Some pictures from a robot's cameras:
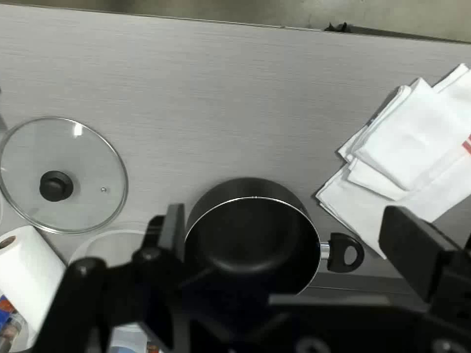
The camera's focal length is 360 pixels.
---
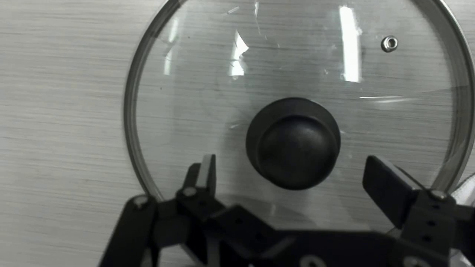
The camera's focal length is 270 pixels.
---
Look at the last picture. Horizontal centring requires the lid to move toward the left.
